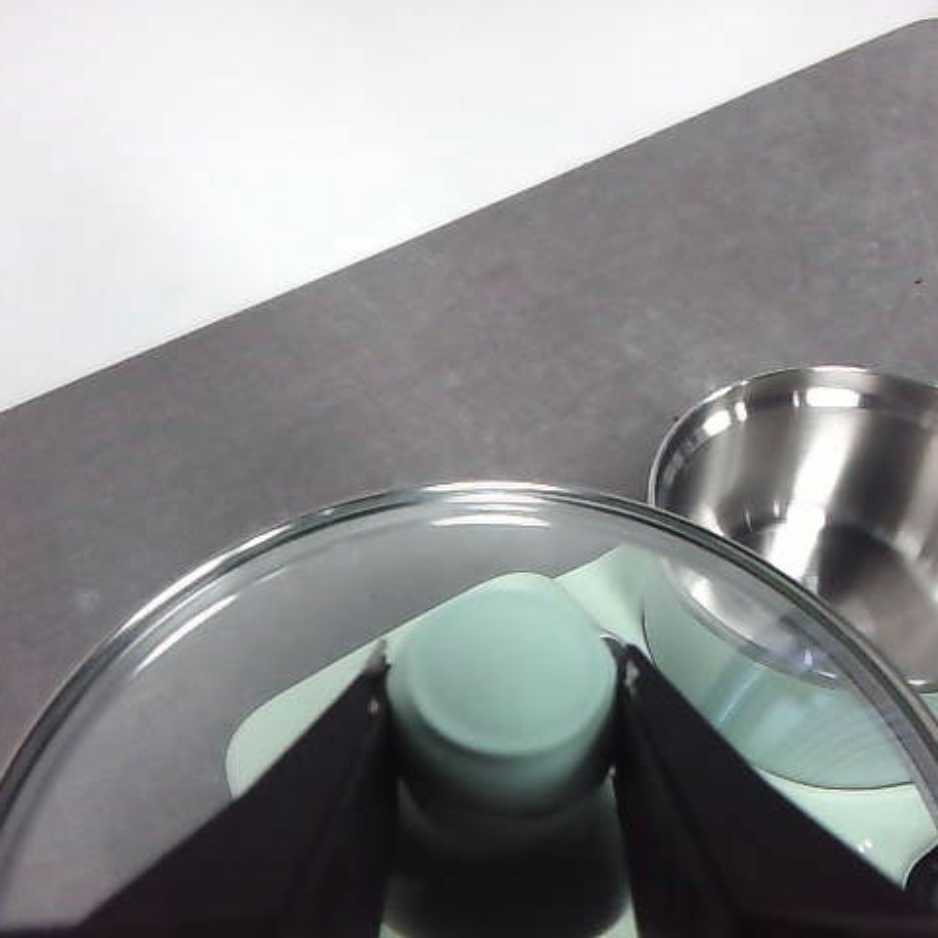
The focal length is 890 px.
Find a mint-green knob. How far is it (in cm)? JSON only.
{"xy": [501, 682], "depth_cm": 10.3}
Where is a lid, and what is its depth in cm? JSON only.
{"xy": [127, 763], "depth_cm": 15.5}
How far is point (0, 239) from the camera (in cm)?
55.3
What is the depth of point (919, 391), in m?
0.373
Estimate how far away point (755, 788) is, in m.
0.084
